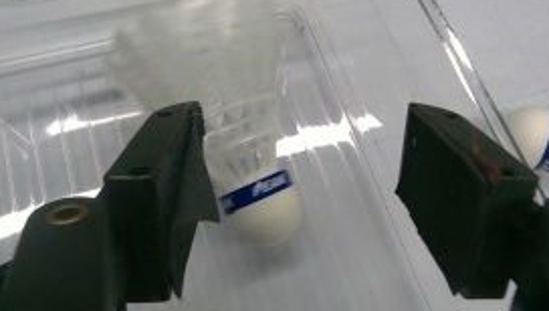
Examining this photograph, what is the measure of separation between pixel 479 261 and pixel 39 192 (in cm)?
15.0

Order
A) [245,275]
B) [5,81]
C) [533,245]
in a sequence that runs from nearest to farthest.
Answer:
[533,245], [245,275], [5,81]

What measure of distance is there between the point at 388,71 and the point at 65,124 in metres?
0.140

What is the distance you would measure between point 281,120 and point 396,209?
0.195 ft

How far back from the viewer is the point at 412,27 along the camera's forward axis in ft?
0.695

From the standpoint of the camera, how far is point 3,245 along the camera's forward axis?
15.5 centimetres

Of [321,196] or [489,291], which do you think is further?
[321,196]

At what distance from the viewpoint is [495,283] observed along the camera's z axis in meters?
0.082

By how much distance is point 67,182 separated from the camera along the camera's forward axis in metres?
0.166

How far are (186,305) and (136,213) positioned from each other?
0.084 meters

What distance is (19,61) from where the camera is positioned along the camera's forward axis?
183 mm

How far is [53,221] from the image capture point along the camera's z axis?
75 mm

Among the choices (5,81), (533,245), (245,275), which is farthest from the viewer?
(5,81)

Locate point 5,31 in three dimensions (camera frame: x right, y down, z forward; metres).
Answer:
(-0.115, -0.053, 0.188)

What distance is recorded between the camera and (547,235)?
70 mm

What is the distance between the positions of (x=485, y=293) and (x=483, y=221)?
1.7 centimetres

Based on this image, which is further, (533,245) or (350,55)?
(350,55)

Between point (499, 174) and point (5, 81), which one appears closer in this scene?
point (499, 174)

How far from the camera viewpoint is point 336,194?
0.573 feet

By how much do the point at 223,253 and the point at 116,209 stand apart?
0.283 ft

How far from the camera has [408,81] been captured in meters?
0.199

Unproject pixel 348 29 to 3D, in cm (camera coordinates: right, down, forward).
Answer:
(3.5, -5.9, 20.7)

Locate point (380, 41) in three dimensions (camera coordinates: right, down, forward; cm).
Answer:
(5.0, -5.4, 20.7)
